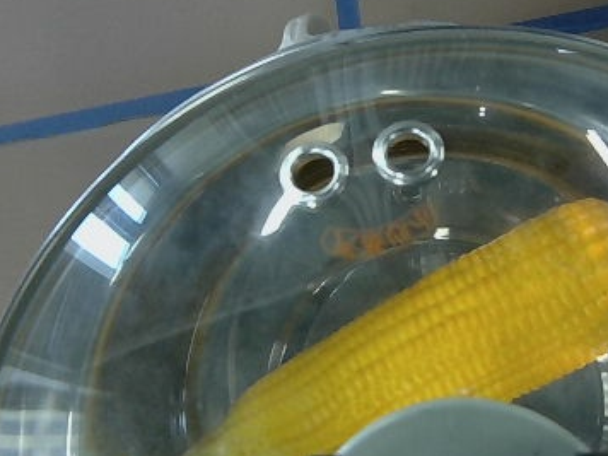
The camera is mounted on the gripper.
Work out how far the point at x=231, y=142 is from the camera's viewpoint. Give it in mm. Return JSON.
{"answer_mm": 231}
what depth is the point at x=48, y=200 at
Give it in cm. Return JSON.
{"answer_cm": 38.5}
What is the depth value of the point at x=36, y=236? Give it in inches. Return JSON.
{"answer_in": 15.2}
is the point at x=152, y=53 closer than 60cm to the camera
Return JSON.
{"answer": true}
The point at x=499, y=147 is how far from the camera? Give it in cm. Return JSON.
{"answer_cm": 23.5}
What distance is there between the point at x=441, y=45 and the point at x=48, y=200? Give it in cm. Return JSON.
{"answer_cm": 23.6}
